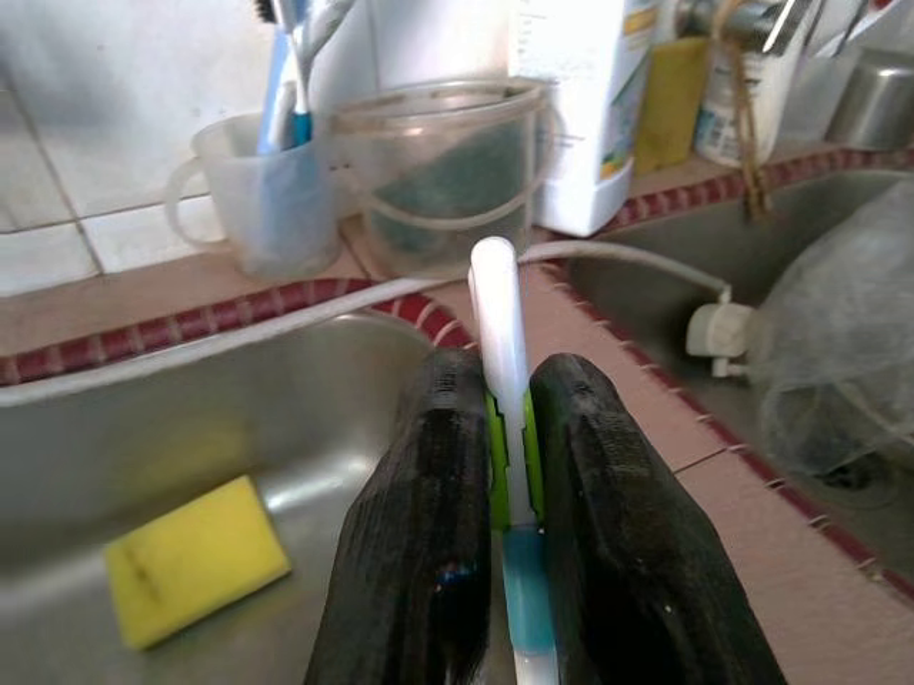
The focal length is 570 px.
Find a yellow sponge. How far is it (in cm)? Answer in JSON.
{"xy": [192, 558], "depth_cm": 34.4}
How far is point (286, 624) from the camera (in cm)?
34.5
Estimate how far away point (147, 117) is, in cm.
31.9
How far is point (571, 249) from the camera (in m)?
0.362
